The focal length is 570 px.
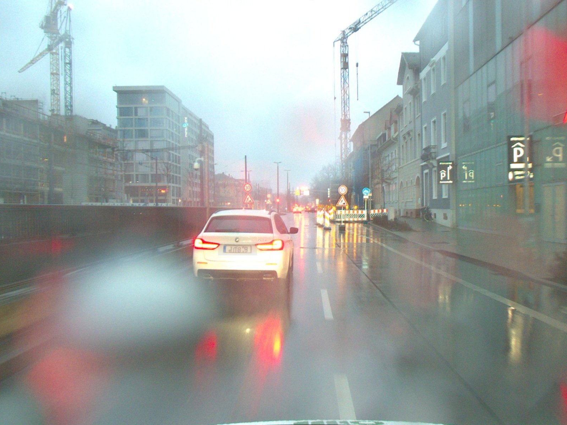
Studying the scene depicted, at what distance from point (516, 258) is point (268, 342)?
9.74 metres

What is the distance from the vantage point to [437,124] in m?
43.2

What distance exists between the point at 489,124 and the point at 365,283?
20521 mm

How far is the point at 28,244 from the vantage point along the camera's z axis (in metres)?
6.99

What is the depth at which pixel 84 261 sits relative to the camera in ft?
27.9

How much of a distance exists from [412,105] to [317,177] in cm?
1815

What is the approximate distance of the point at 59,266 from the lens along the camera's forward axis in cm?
775

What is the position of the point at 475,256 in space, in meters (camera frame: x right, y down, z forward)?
(6.18, 1.35, 18.17)

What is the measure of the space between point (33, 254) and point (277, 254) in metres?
3.92

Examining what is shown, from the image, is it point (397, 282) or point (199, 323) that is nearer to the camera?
point (199, 323)

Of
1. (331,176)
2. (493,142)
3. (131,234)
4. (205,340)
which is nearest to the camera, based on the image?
(205,340)

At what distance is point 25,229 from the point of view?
22.3 ft

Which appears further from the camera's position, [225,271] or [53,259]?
[225,271]

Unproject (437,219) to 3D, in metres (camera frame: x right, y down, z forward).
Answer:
(11.89, 0.49, 43.60)

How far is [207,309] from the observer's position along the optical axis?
9.52 meters

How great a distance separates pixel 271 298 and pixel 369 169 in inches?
1578

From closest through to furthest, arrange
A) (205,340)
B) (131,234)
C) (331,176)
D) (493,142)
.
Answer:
(205,340), (131,234), (493,142), (331,176)

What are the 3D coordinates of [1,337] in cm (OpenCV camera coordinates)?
(-281, 119, 586)

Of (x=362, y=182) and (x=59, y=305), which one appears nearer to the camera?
(x=59, y=305)

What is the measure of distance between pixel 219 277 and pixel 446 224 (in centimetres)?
3253

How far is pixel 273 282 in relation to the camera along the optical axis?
958 centimetres

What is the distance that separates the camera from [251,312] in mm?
9493

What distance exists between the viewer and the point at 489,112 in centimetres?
3149
